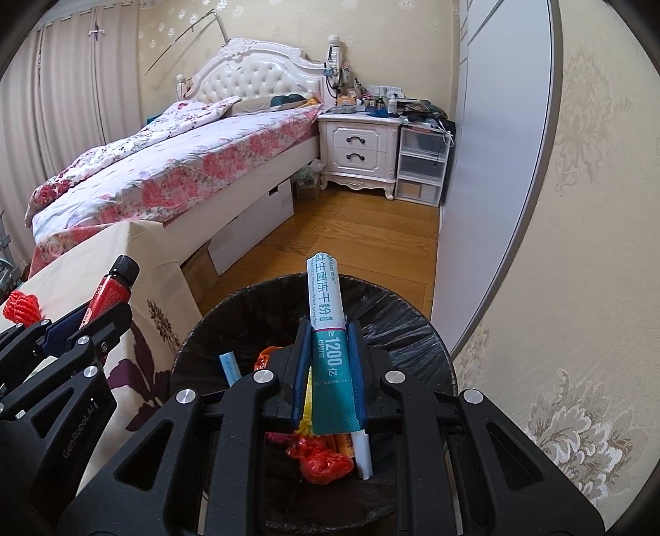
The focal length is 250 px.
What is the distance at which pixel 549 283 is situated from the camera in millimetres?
168

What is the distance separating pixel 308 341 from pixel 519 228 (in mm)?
308

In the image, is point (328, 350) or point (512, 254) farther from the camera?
point (512, 254)

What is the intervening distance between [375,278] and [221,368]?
36.45 inches

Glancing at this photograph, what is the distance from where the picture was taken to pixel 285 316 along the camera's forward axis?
32.0 centimetres

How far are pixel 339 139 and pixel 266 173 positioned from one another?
628mm

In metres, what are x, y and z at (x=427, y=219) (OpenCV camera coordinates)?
(0.611, -0.297, 1.510)

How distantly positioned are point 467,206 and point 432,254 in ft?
1.908

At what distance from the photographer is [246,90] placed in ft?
5.852

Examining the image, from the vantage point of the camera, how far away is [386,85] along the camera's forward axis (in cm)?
154.5

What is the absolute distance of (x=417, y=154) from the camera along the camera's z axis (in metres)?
1.459

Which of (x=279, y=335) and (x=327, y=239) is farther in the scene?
(x=327, y=239)

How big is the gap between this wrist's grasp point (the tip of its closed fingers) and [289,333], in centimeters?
20.8

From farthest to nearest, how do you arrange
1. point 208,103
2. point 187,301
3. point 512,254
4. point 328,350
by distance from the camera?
point 208,103 → point 187,301 → point 512,254 → point 328,350

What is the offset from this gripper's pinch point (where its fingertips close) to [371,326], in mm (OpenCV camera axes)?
(44, 31, 145)

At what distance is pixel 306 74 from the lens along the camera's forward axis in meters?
1.592

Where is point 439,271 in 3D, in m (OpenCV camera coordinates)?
(0.463, 0.024, 1.022)

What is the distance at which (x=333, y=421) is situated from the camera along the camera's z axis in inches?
3.55

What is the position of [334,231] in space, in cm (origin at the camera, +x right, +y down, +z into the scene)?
(1.8, -18.9, 139.7)

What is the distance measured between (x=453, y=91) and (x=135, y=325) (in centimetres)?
206.9

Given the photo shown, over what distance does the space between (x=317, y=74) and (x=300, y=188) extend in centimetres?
99.4

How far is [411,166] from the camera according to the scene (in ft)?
5.033

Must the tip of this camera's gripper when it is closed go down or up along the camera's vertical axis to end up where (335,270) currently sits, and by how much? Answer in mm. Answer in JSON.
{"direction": "up", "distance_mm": 34}

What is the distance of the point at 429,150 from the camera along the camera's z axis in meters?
1.422

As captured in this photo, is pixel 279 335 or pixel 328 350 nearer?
pixel 328 350

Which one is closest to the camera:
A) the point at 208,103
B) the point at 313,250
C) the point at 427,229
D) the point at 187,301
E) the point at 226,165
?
the point at 187,301

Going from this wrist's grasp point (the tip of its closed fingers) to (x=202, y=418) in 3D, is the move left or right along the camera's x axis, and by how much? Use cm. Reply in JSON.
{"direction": "left", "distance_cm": 4.1}
